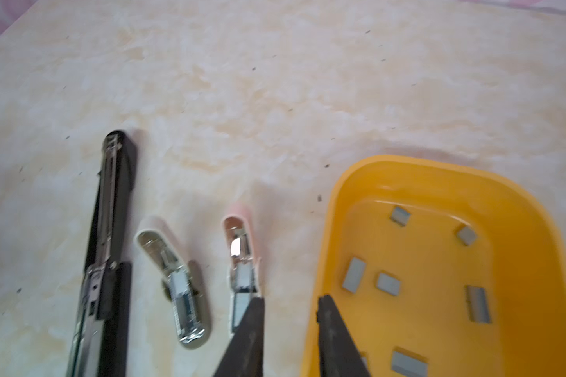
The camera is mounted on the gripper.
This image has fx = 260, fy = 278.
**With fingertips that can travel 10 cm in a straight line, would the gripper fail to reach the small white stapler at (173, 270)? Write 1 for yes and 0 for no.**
1

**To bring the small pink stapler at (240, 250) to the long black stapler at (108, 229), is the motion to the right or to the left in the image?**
left

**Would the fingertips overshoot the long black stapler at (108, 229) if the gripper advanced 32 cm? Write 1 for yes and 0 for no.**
1

